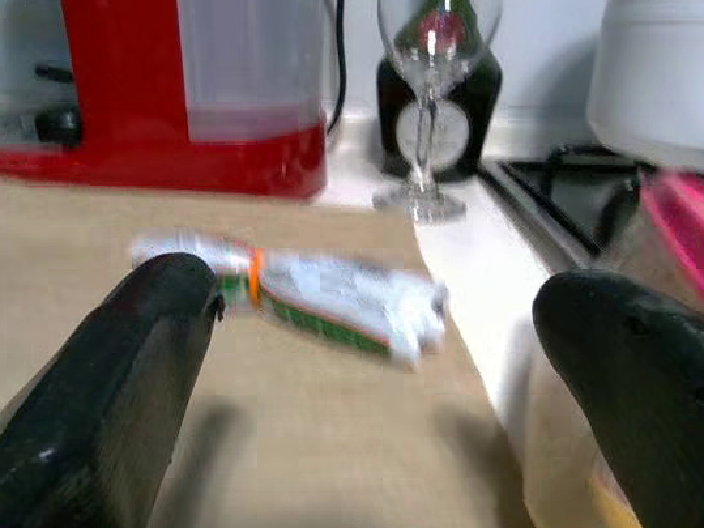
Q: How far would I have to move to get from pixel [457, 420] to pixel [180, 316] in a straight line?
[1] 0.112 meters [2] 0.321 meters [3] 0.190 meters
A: 1
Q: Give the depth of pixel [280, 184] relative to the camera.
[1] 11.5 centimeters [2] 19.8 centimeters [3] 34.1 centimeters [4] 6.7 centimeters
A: 3
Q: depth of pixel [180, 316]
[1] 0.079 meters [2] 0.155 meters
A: 1
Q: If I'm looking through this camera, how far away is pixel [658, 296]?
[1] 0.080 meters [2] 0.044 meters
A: 1
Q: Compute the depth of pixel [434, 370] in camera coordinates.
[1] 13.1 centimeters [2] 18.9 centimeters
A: 2
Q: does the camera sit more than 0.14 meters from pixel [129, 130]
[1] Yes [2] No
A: 1
